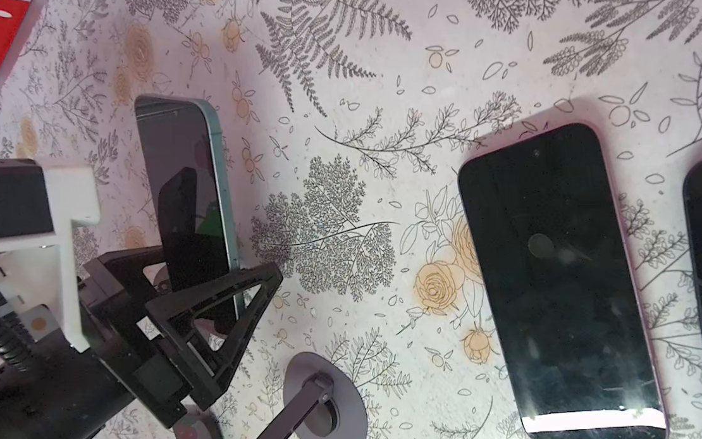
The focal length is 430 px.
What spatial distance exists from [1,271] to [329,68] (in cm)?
18.8

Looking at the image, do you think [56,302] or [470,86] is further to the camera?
[56,302]

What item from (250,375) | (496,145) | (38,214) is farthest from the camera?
(250,375)

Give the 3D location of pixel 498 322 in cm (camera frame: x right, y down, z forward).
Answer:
(7.8, 5.1, 21.0)

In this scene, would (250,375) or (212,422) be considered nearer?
(250,375)

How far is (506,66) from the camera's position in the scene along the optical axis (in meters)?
0.200

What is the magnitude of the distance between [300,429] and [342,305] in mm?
120

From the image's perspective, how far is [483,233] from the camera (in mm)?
208

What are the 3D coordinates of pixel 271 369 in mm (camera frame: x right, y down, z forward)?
(-62, 116, 359)

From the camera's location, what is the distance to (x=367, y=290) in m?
0.279

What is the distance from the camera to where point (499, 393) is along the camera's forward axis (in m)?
0.225

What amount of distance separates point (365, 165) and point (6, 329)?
185 millimetres

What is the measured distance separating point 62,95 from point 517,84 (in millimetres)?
481

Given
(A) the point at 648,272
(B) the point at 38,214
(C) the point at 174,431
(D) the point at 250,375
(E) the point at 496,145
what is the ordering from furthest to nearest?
(C) the point at 174,431
(D) the point at 250,375
(B) the point at 38,214
(E) the point at 496,145
(A) the point at 648,272

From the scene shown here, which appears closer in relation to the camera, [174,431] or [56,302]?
[56,302]

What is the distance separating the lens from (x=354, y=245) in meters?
0.280

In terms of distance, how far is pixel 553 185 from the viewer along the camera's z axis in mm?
182

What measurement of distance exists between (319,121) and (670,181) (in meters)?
0.200

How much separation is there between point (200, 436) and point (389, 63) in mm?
375

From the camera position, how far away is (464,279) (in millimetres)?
230

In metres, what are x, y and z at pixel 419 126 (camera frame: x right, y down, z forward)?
(0.040, -0.047, 0.236)

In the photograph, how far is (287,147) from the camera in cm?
30.6

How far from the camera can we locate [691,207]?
0.484ft
